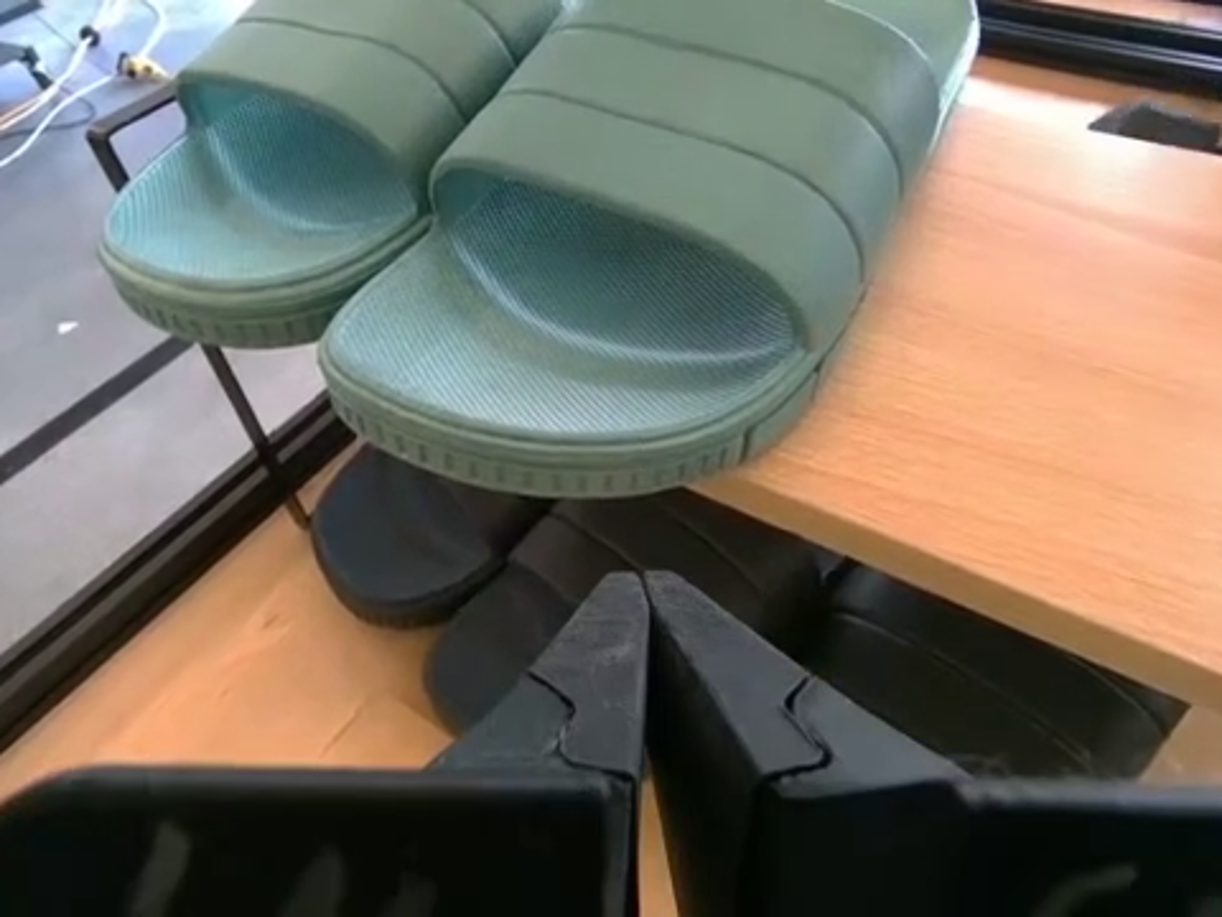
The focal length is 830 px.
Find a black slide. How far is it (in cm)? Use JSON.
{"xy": [416, 533], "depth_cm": 33.0}
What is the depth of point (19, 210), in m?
2.022
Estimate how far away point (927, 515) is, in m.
0.180
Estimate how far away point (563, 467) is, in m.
0.165
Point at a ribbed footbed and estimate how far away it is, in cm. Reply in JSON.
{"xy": [268, 199], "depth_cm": 21.3}
